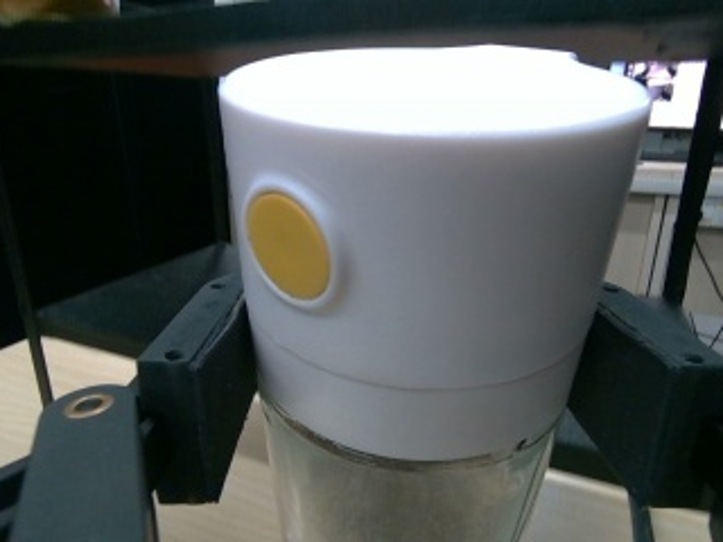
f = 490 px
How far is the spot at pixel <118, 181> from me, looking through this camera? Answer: From where the picture was taken, the spot at pixel <118, 181> is about 58.4 in away.
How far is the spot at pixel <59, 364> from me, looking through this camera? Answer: From where the picture was taken, the spot at pixel <59, 364> is about 20.4 in away.
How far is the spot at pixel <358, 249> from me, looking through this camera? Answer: From where the picture was taken, the spot at pixel <358, 249> is about 2.3 in away.
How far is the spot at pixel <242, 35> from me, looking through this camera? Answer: From where the picture was taken, the spot at pixel <242, 35> is about 8.3 in away.
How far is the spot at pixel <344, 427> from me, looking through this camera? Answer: From where the picture was taken, the spot at pixel <344, 427> is about 2.8 in away.
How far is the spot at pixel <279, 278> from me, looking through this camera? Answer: From where the picture was taken, the spot at pixel <279, 278> is about 2.6 in away.
